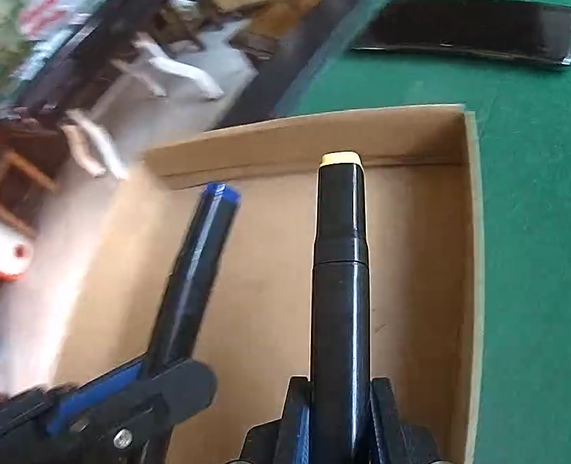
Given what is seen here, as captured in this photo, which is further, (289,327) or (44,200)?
(44,200)

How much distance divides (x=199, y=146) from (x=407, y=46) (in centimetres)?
15.1

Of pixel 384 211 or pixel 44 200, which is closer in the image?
pixel 384 211

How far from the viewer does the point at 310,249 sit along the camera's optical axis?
0.679 feet

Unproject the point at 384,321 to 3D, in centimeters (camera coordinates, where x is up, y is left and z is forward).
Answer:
(-3.7, -4.1, 17.1)

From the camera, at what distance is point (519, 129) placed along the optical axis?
0.643 feet

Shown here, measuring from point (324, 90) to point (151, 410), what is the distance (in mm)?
240

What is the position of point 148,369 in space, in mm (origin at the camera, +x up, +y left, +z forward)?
(-43, 45, 128)

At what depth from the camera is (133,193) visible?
10.12 inches

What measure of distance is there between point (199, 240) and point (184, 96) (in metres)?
2.13

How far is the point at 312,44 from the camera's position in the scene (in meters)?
0.32

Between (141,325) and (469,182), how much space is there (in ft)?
0.62

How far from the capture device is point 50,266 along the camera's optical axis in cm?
196.6

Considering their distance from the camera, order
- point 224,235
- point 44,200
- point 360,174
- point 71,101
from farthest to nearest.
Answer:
point 44,200
point 71,101
point 224,235
point 360,174

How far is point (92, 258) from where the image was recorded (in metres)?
0.23

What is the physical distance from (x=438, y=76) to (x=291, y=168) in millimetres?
110

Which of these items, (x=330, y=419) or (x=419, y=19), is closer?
(x=330, y=419)

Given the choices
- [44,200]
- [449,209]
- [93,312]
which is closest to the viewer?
[449,209]

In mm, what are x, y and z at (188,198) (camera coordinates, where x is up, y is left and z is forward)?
(22, 63, 272)

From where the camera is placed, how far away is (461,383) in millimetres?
123

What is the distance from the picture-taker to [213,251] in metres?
0.15

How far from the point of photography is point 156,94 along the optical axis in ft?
7.46
